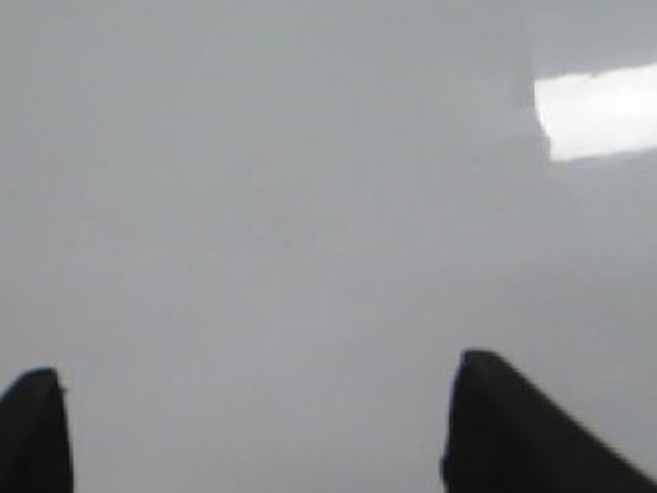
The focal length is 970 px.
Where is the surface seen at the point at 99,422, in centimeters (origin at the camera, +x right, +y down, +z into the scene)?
(-8.8, 6.8, 37.5)

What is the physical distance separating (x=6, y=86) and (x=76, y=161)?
65 mm

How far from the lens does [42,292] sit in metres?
0.404

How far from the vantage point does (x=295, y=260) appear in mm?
361

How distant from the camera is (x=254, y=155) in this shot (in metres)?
0.382

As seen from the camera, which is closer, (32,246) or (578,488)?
(578,488)

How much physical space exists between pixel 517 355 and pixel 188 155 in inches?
6.16

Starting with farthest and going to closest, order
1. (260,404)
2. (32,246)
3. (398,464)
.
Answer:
(32,246) > (260,404) > (398,464)

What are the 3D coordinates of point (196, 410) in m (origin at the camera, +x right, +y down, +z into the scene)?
(-0.049, 0.060, 0.360)

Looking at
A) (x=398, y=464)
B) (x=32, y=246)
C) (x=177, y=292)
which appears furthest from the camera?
(x=32, y=246)

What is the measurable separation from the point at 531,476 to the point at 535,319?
0.749ft

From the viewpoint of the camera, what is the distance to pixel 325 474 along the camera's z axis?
335mm

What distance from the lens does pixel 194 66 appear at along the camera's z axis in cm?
40.6

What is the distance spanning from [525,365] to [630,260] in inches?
1.83

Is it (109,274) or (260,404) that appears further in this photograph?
(109,274)

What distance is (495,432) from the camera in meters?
0.109

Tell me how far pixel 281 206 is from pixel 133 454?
108mm

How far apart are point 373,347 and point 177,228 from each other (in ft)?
0.322

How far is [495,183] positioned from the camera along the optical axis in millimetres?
339

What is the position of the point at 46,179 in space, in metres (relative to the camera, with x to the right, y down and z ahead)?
(-0.125, -0.030, 0.421)

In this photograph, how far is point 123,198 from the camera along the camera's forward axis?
0.401 meters

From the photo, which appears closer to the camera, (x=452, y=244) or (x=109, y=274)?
(x=452, y=244)

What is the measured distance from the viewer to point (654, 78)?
0.328m
